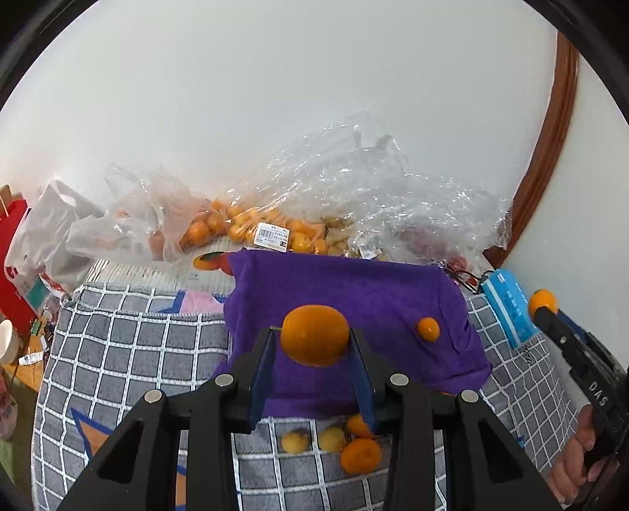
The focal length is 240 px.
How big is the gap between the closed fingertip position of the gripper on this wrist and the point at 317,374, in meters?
0.146

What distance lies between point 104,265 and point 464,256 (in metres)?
0.696

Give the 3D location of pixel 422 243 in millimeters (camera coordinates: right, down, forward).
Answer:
(187, -50, 372)

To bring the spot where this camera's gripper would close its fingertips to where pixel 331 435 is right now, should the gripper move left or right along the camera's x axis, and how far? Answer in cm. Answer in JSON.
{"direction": "right", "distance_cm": 2.0}

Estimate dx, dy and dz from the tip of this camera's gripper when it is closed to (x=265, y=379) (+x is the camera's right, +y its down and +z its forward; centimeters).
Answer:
(-1.8, 0.8, -4.1)

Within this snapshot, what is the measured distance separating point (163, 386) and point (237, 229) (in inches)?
10.34

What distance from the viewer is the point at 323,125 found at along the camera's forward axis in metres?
0.351

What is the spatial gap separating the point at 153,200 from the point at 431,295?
1.414 ft

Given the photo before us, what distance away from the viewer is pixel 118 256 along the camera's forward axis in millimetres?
207

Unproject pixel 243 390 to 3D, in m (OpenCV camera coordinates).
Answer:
(-0.022, 0.040, 0.073)

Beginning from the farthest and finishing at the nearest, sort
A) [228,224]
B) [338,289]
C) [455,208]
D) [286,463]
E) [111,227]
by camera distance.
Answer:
[228,224]
[338,289]
[455,208]
[111,227]
[286,463]

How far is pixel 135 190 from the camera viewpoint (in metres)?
0.208

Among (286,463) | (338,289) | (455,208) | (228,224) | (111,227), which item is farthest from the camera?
(228,224)

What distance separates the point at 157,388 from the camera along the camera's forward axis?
200mm

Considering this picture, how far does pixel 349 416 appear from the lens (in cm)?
21.8

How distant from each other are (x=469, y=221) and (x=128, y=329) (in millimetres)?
510

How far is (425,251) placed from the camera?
15.27 inches

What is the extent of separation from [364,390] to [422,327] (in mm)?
264

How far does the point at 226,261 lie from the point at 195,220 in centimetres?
9.0

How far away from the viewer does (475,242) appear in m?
0.459

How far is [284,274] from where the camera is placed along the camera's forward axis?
0.332 metres

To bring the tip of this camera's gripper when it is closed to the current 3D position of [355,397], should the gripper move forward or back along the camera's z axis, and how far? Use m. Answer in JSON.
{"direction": "forward", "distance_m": 0.079}

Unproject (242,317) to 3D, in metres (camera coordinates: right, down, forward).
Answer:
(-0.073, 0.048, 0.252)

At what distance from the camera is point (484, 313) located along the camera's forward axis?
14.42 inches

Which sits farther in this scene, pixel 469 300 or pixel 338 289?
pixel 469 300

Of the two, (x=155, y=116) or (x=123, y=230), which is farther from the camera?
(x=155, y=116)

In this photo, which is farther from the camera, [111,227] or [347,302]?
[347,302]
